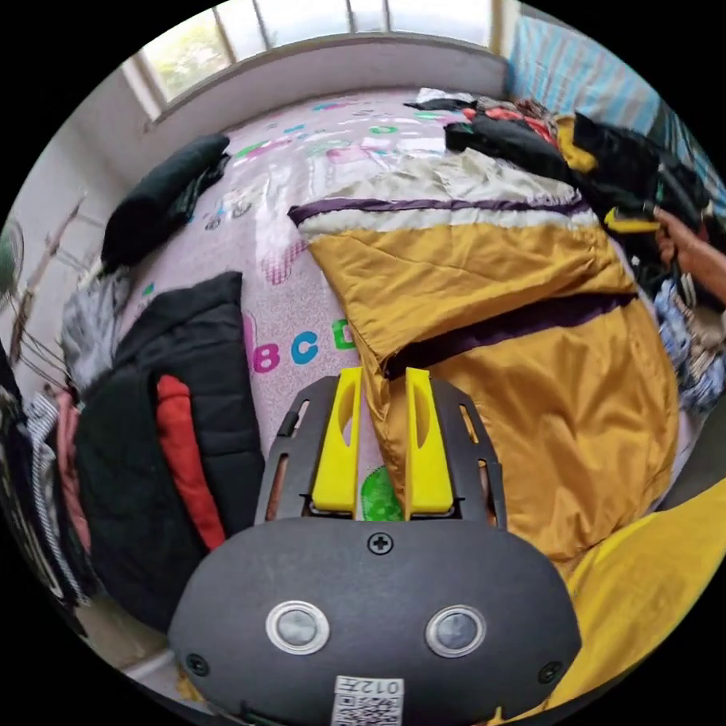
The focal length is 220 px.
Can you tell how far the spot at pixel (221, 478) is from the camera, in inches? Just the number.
9.5
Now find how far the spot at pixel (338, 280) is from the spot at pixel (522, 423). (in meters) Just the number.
0.312
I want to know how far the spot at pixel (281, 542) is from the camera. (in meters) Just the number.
0.044
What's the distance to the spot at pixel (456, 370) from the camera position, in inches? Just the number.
10.4
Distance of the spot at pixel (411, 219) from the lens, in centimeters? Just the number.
32.3
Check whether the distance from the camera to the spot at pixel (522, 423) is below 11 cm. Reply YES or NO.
NO
